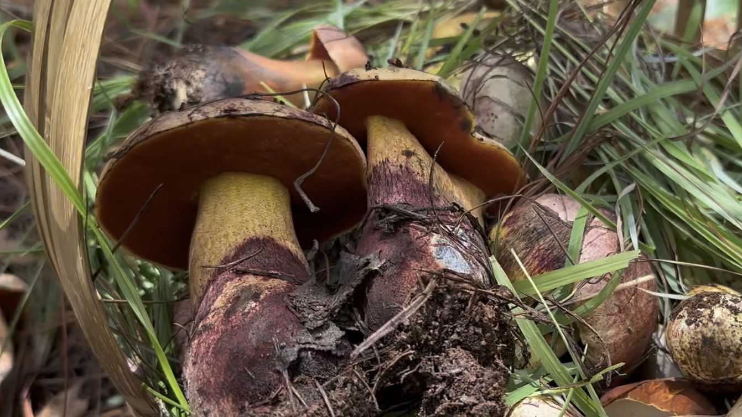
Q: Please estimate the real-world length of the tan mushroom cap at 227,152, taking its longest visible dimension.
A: 9.7 cm.
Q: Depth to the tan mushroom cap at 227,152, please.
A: 31.7 cm.
